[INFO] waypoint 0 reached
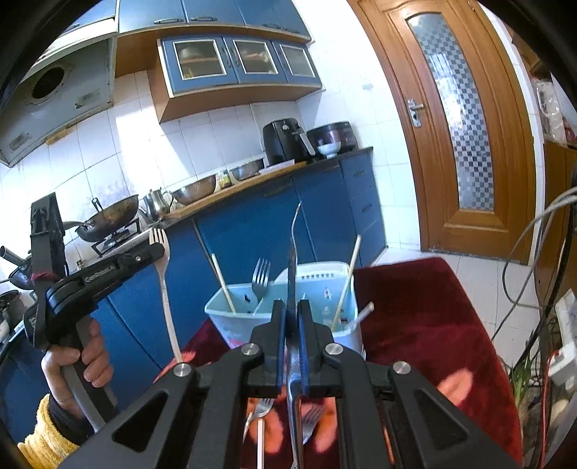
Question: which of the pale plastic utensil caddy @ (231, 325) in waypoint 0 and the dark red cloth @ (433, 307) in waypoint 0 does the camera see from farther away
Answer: The dark red cloth.

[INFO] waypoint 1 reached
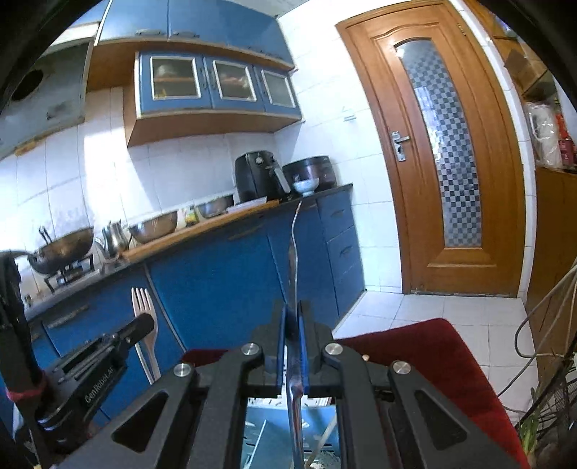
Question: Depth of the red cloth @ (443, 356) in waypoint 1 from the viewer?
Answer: 25.4 cm.

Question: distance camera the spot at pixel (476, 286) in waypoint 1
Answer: 101.4 cm.

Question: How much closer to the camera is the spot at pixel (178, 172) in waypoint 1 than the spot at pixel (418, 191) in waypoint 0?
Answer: 20.2 cm.

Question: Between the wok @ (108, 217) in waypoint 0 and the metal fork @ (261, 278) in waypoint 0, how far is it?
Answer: 68.9 cm.

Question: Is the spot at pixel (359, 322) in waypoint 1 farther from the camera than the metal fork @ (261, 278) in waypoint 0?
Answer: Yes.

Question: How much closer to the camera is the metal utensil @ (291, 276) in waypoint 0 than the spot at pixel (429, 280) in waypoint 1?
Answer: 109.7 cm.

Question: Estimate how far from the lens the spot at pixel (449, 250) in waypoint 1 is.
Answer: 110.0 cm.

